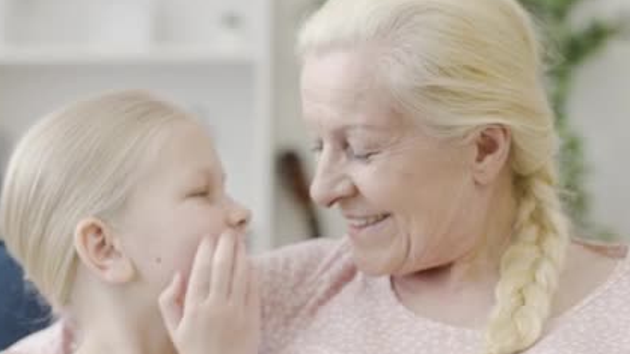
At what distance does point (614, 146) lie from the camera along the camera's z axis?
14.4 feet

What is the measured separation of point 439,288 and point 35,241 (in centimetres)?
53

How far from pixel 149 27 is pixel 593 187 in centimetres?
170

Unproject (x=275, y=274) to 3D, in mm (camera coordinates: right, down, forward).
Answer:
(-55, 135, 1643)

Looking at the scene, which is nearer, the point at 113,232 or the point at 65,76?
the point at 113,232

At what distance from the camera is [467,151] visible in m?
1.48

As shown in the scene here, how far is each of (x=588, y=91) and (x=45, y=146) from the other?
317cm

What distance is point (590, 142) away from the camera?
14.4 ft

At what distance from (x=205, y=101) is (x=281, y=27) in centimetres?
38

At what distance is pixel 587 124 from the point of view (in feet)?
14.4

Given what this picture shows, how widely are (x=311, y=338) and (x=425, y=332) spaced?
149mm

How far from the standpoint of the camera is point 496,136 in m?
1.49

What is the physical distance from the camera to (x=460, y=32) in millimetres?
1433

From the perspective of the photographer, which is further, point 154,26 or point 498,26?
point 154,26

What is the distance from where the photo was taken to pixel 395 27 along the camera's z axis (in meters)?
1.43

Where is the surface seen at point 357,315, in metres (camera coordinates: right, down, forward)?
(0.06, 0.18, 1.54)

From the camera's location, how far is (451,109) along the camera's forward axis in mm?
1439

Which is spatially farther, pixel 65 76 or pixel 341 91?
pixel 65 76

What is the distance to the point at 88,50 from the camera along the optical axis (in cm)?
403

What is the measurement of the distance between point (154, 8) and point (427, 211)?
2.88 metres

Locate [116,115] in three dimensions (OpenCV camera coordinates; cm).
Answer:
(-26, -8, 153)
